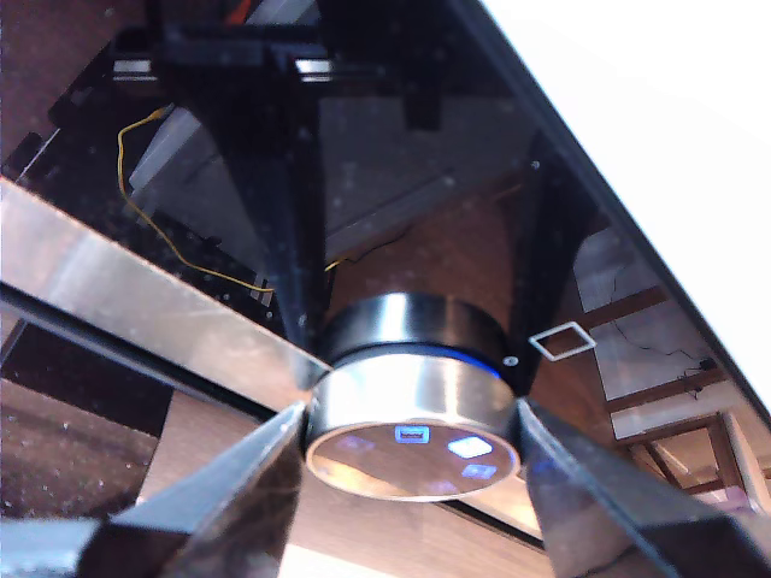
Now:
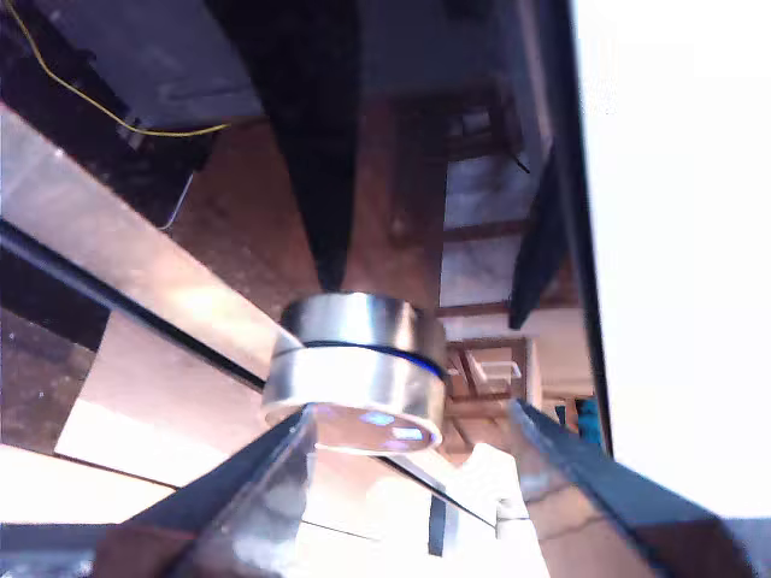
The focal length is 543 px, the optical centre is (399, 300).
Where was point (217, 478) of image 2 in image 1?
on the gripper
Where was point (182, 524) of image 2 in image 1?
on the gripper
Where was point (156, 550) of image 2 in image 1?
on the gripper
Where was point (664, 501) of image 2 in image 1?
on the gripper
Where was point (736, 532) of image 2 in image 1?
on the gripper
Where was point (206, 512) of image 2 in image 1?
on the gripper
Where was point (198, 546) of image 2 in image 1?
on the gripper
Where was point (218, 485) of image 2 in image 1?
on the gripper
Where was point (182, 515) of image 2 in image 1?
on the gripper
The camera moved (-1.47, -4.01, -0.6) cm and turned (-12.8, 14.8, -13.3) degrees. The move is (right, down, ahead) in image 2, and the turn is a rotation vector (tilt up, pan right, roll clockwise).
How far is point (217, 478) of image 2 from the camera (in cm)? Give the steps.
Match in image 1: it moves with the camera, so can't triangulate
Depth ~ 9.4 cm
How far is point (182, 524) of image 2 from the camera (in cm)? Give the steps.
Match in image 1: it moves with the camera, so can't triangulate
Depth ~ 7.9 cm
